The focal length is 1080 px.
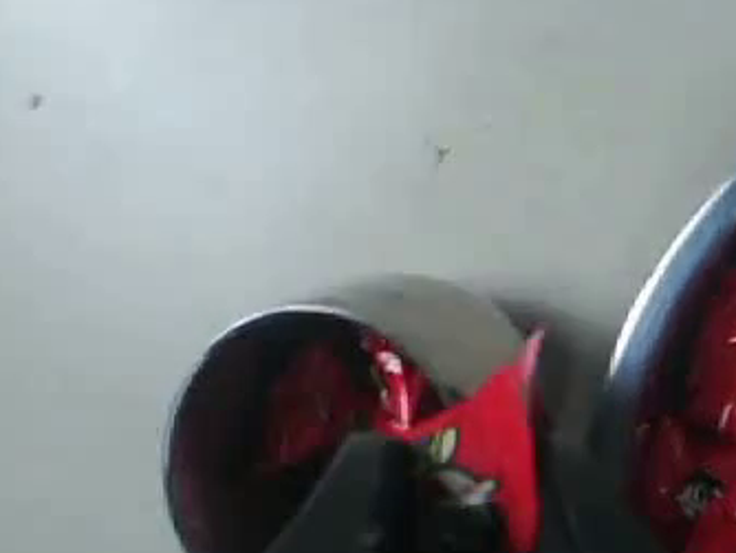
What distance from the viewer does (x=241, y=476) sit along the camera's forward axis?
0.778ft

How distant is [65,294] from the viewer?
33.2 centimetres

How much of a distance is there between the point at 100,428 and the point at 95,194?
0.068 metres

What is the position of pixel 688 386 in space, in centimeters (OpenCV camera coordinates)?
(7.1, 2.5, 23.7)

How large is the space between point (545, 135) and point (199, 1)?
0.355ft

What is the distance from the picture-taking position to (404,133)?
0.287m

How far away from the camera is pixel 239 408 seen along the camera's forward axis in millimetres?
235

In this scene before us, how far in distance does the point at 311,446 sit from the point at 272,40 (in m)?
0.118

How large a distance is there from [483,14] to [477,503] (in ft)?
0.636

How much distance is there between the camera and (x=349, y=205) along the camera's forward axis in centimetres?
29.4

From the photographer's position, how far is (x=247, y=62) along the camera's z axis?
0.997 feet

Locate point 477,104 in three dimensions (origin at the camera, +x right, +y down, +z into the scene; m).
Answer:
(0.028, -0.045, 0.278)

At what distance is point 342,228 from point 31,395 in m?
0.113

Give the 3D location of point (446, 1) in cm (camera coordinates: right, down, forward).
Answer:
(2.0, -7.2, 28.0)

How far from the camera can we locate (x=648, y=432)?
234 millimetres

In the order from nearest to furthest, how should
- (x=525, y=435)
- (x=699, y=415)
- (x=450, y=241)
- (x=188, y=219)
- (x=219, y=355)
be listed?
(x=525, y=435) → (x=219, y=355) → (x=699, y=415) → (x=450, y=241) → (x=188, y=219)

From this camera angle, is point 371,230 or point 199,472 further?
point 371,230

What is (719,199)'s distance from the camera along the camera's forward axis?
221mm

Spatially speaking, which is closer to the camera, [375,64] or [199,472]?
[199,472]

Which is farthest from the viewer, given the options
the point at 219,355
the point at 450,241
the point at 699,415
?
the point at 450,241

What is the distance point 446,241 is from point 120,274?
0.330 feet

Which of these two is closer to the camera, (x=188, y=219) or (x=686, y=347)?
(x=686, y=347)

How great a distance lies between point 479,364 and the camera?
0.711 ft
